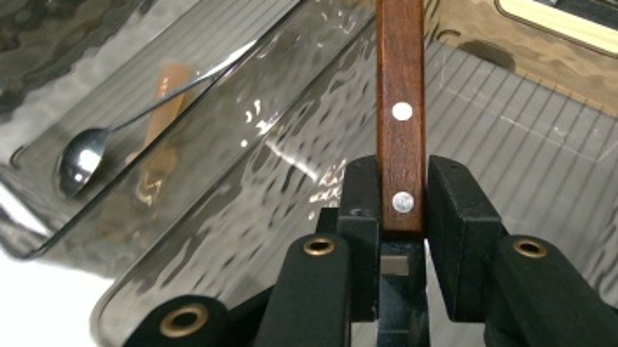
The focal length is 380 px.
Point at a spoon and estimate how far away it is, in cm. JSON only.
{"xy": [81, 159], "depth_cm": 23.8}
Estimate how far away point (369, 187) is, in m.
0.087
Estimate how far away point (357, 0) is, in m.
0.231
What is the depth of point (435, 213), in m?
0.089
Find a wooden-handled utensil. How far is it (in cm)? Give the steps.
Location: (400, 88)
Edges: (377, 98), (423, 98)
Size in pixels = 423 - 377 = 46 px
Real size ≈ 1.2 cm
Depth = focal length * real size / size in pixels = 380 * 1.2 / 46 = 9.9 cm
